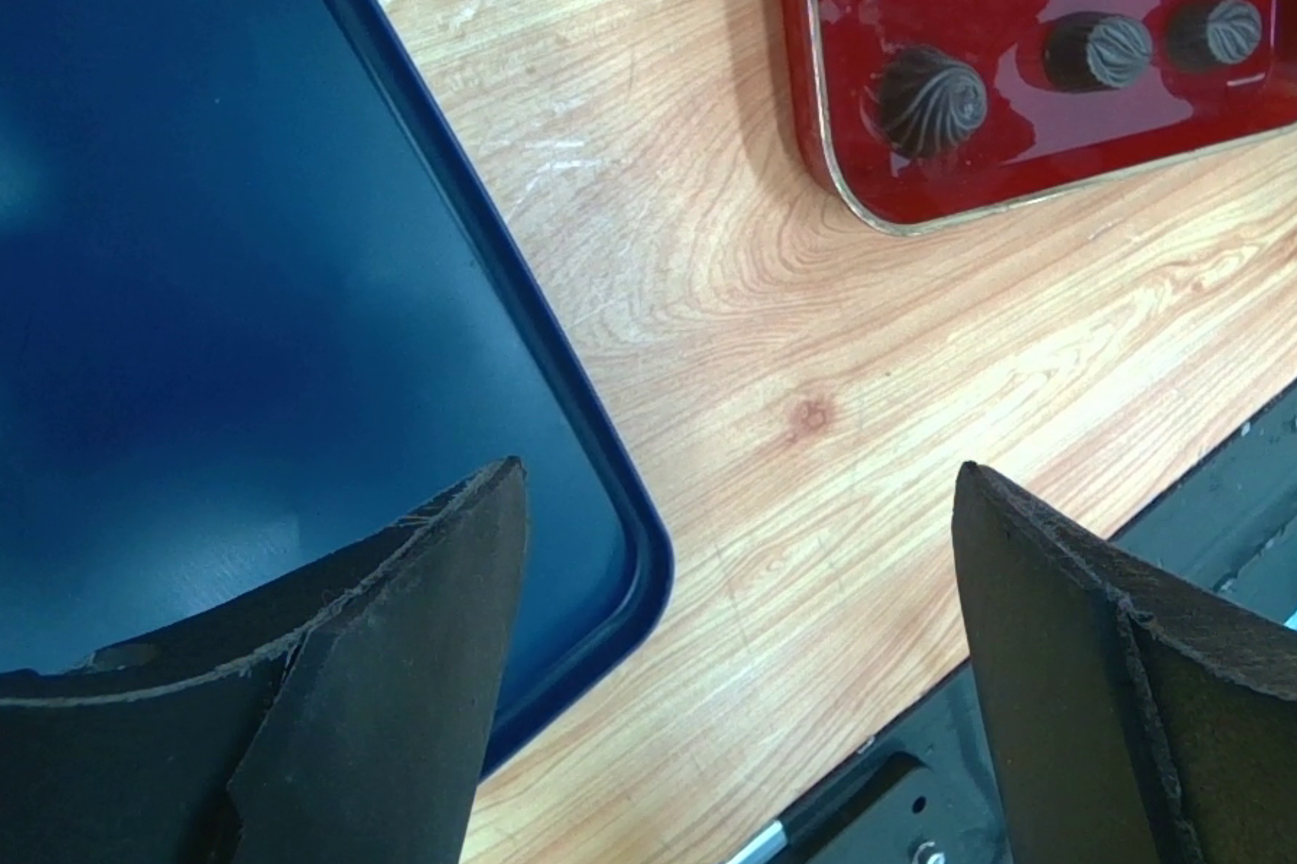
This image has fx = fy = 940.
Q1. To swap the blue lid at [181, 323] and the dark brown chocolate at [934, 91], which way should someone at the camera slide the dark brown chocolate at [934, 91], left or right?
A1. left

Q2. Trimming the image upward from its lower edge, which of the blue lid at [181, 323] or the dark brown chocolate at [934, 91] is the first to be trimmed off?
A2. the blue lid

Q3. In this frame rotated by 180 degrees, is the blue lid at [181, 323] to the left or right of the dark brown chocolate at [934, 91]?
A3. right

